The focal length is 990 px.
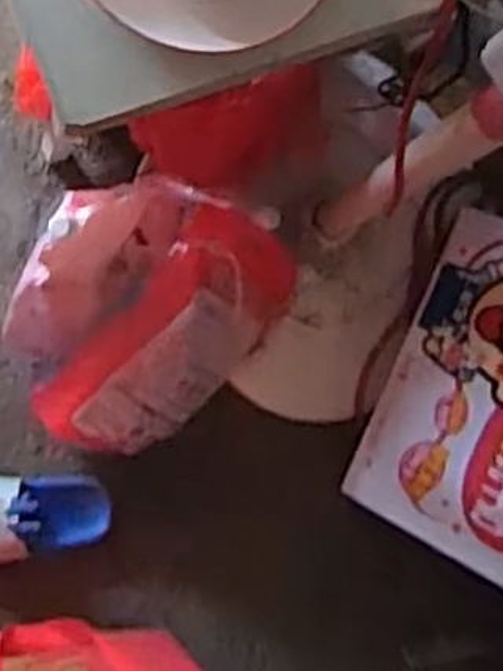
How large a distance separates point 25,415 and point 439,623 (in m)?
0.487

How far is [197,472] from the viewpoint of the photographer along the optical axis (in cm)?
116.9

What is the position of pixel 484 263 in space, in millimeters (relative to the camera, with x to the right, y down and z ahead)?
(245, -81, 1098)

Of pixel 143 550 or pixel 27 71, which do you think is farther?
pixel 143 550

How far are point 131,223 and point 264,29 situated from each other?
35.9 centimetres

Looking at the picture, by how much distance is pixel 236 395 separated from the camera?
1171mm

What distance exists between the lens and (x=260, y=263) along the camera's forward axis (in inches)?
41.57

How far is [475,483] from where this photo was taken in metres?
1.074

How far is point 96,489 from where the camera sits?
3.639ft

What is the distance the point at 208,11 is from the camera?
659 mm

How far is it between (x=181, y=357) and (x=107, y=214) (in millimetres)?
166

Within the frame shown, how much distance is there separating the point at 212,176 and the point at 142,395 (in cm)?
23.7

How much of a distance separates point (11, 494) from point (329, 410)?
14.55 inches

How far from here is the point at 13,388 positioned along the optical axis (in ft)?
3.595

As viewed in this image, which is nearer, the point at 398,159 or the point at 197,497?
the point at 398,159

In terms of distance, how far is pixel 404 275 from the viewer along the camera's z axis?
47.55 inches

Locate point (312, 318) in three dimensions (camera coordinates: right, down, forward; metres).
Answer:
(0.068, -0.023, 1.176)

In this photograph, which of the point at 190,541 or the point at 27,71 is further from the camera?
the point at 190,541

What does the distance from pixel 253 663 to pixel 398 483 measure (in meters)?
0.255

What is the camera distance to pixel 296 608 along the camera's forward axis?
3.781ft

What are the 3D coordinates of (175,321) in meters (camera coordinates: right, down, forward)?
(-0.077, -0.015, 1.013)
